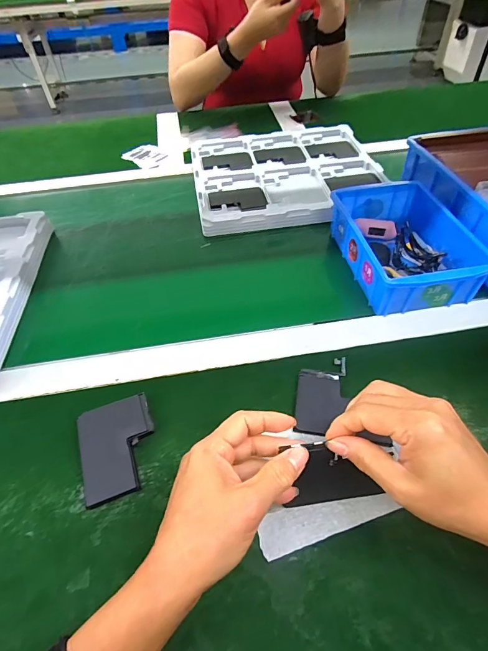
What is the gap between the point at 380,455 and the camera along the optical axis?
0.25 metres

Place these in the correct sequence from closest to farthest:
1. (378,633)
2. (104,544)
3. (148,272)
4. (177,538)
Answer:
1. (177,538)
2. (378,633)
3. (104,544)
4. (148,272)

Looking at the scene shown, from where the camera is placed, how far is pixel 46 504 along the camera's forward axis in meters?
0.31

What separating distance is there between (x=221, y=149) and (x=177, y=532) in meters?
0.66

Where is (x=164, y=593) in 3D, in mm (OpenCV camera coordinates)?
(-45, 150, 204)

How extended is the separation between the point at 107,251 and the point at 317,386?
1.211 feet

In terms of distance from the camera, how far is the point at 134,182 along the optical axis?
66.6 centimetres

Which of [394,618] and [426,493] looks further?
[394,618]

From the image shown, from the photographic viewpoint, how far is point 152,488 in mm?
313

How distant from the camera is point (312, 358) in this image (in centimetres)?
39.5

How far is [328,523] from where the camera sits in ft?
0.96

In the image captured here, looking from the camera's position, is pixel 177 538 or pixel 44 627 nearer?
pixel 177 538

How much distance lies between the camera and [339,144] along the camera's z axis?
27.38 inches

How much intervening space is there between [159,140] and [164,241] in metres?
0.35

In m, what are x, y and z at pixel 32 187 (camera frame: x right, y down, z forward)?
(-0.393, -0.258, 0.678)

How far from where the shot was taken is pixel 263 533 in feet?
0.94

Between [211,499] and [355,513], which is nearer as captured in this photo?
[211,499]

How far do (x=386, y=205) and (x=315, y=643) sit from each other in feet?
1.68

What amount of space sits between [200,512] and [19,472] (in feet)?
0.69

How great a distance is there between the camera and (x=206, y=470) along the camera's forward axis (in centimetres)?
23.7

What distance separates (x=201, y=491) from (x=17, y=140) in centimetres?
91.4

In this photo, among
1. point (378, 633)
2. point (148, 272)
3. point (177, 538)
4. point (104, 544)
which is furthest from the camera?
point (148, 272)

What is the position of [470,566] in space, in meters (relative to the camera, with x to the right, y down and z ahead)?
(0.165, 0.175, 0.265)
